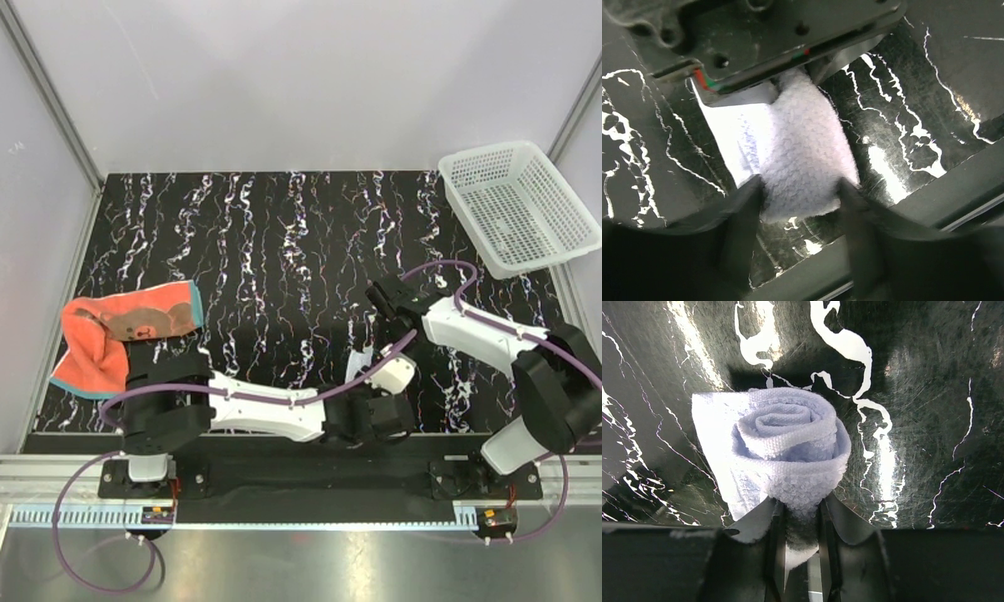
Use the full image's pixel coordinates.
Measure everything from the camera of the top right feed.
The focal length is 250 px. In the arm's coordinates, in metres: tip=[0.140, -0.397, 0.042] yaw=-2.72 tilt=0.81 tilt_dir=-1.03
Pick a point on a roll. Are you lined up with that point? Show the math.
Roll: pixel (806, 144)
Spot straight below the gripper: (800, 184)
Gap right in the image ≈ 0.007 m
Gap up in the image ≈ 0.024 m
Image right, in the arm's axes = (cos(yaw), sin(yaw)) = (cos(-2.72), sin(-2.72)) = (-0.912, -0.409)
Image up, in the arm's axes = (-sin(yaw), cos(yaw)) = (0.409, -0.912)
Move = gap right × image right + gap up × image up = 0.007 × (-0.912, -0.409) + 0.024 × (0.409, -0.912) = (0.003, -0.025) m
Target = tip + move = (0.140, -0.397) + (0.003, -0.025) = (0.143, -0.422) m
Distance to move = √(0.003² + (-0.025)²) = 0.025 m
Lined up (within 0.02 m)? 0.025 ≥ 0.02, so no
